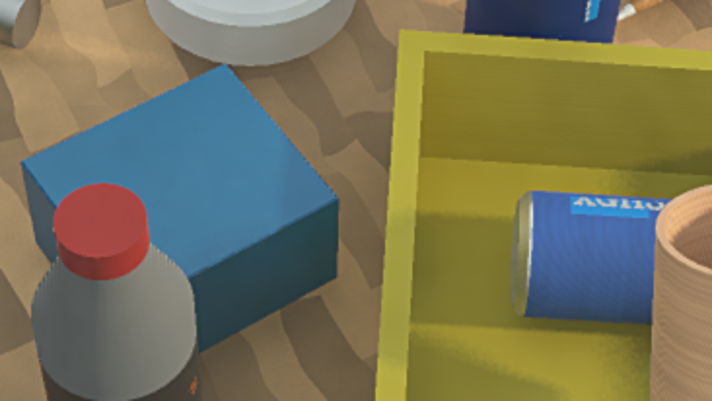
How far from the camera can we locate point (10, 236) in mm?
833

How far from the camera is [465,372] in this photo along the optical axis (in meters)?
0.792

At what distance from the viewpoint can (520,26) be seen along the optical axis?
0.811 metres

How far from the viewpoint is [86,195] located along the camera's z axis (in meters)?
0.636

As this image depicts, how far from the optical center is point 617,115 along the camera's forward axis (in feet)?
2.716

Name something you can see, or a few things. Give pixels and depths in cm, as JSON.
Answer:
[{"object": "bottle", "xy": [121, 366], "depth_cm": 65.4}, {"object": "box", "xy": [205, 197], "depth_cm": 77.5}]

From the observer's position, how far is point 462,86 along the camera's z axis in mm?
819
